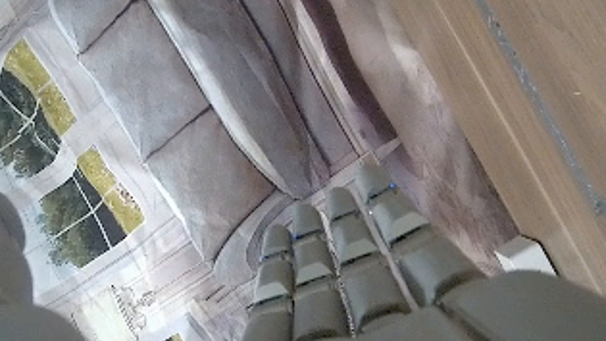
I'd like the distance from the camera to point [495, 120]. about 0.544 m
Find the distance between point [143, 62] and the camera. about 0.699 m
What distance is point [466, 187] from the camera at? about 0.705 m
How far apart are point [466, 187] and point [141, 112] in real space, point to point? about 0.535 m
